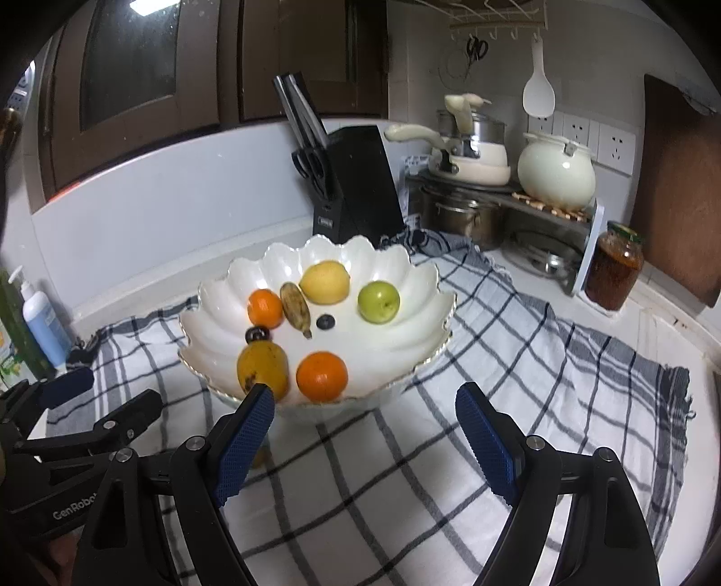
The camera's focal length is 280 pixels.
Please verify whether the lens is less than 12cm from the point at (514, 361). (Y/N)
Answer: N
What depth does the camera see the point at (146, 334) at?
Answer: 31.5cm
I'd like to know which is nearer the camera: the point at (328, 163) or the point at (580, 383).
Answer: the point at (580, 383)
How far does the point at (351, 516) lie from the point of view of this shot?
Answer: 16.2cm
Would you say the point at (553, 394) lies more than 16cm from where the camera is? (Y/N)
Answer: Y
Depth reading at the point at (490, 385)?
Answer: 25.9cm
For the log: distance between the point at (514, 361) and the point at (580, 383)?
Answer: 9.3cm
